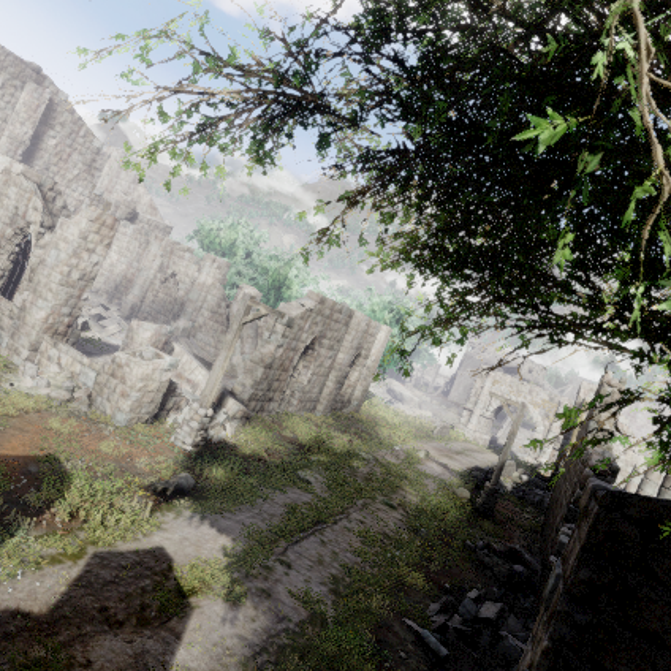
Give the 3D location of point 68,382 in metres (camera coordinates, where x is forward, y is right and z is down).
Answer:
(14.82, -8.00, 1.35)

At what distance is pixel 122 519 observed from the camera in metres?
9.61

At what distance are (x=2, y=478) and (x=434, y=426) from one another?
36.7 m

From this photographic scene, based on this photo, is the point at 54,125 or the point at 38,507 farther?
the point at 54,125

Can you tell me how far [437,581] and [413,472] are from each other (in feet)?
30.8

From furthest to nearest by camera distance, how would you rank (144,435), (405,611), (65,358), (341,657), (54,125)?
(54,125), (65,358), (144,435), (405,611), (341,657)

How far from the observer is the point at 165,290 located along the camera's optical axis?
32.9 meters

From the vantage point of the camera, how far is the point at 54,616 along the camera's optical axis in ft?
22.9

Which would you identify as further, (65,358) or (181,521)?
(65,358)

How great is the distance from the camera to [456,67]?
269 cm

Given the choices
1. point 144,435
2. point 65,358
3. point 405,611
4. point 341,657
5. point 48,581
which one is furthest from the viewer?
point 65,358

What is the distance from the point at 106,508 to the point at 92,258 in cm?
965

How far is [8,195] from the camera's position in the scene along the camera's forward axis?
705 inches

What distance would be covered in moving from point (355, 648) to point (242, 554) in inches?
112

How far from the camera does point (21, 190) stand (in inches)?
696

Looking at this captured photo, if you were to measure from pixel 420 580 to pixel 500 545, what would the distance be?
735 centimetres

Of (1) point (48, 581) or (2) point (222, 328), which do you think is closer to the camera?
(1) point (48, 581)

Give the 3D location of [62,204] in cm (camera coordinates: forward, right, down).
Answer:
(2065, -1189, -569)

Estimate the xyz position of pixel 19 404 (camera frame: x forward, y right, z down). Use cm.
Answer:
(1238, -792, 168)

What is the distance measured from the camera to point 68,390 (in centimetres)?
1442

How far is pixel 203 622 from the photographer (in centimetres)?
813

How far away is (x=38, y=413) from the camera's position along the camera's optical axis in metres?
12.7

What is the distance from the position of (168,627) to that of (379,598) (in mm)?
4960
